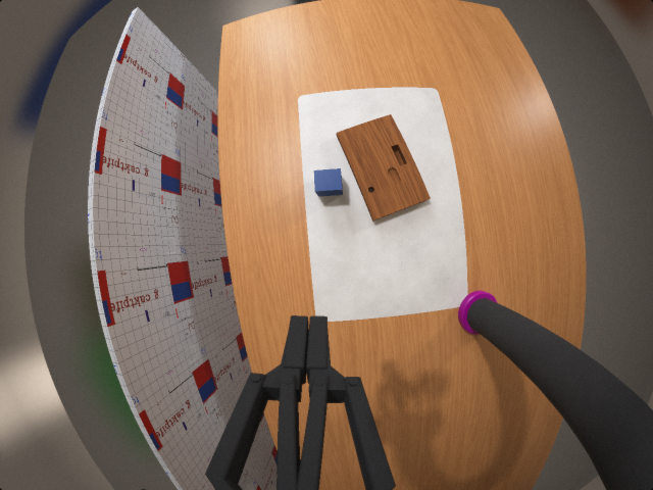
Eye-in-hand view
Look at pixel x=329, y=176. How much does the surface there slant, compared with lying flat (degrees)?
0 deg
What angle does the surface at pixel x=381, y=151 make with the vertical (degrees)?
90 deg
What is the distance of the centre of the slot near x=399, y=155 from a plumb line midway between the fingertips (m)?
0.246 metres
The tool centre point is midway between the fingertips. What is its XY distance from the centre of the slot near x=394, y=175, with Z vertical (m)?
0.204 metres
